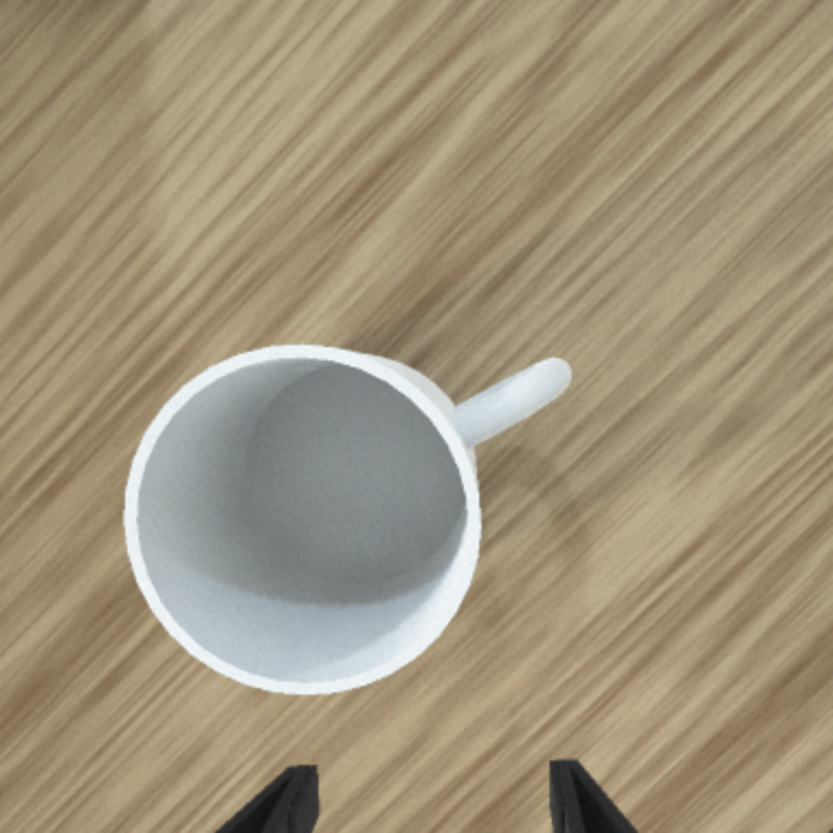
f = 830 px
How far off is the mug at (315,511) from whoever took this picture, in centimeters? Answer: The camera is 30.2 cm from the mug at (315,511).
lateral delta fingertips to the mug at (315,511)
Use centimeters. Answer: 5.5 cm to the left, roughly.
Quick one: depth of point (205,814), in centimeters? Answer: It's 32.0 cm away.
Figure out the three-component gripper-frame offset to point (627,135). Use centimeters. Answer: About 5.8 cm to the right, 15.3 cm up and 17.7 cm forward.
Using the camera on my hand, how far up or down is the mug at (315,511) from where I point, in centimeters? Answer: Jog 1.9 cm up.
Does point (205,814) appear on the left or right relative to the tool tip? Answer: Left for point (205,814).
Is point (205,814) higher or lower than the gripper's aim point in the wrist camera, and by what distance, in centimeters? Answer: I'd say 10.0 cm down.
